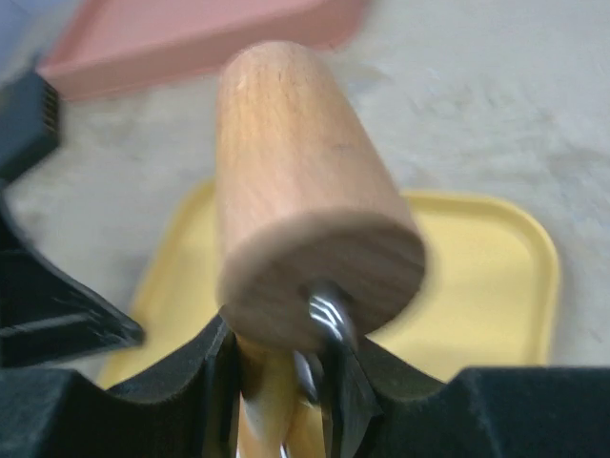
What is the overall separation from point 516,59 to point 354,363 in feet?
0.714

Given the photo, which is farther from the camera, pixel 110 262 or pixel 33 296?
pixel 110 262

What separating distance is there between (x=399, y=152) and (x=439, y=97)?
1.60 inches

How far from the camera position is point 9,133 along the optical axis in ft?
1.436

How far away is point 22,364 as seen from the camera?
20.4cm

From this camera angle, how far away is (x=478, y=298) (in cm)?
18.7

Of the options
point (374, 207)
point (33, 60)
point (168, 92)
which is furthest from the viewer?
point (33, 60)

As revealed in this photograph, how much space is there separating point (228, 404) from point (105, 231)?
27.5 centimetres

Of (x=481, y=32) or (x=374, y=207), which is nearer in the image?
(x=374, y=207)

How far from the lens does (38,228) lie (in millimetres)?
377

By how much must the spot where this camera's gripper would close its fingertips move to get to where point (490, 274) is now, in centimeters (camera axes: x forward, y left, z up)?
(4.1, -9.2, 0.8)

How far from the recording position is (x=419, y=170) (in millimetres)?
228

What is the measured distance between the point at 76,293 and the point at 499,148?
23.7 cm

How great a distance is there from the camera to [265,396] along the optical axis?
0.105m

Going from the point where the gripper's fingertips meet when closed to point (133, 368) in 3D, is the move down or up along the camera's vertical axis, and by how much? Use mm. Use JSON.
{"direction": "down", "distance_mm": 60}

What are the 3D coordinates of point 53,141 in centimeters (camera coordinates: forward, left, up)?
(41.1, 25.7, 8.9)

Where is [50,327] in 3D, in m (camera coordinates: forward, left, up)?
(0.213, 0.136, -0.053)

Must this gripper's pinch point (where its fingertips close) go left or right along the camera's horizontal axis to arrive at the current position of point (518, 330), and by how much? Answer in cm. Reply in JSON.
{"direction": "right", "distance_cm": 9.7}

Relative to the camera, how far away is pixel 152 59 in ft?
1.161

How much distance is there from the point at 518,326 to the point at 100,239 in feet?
0.973

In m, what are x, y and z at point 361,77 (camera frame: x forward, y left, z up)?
(0.278, -0.037, 0.100)

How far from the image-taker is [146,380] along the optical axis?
76 millimetres

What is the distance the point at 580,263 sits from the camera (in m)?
0.176

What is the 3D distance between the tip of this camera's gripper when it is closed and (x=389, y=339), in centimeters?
7.2

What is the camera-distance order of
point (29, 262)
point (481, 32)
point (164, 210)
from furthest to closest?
point (164, 210)
point (481, 32)
point (29, 262)

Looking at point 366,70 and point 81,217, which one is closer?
point 366,70

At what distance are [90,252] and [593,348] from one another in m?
0.329
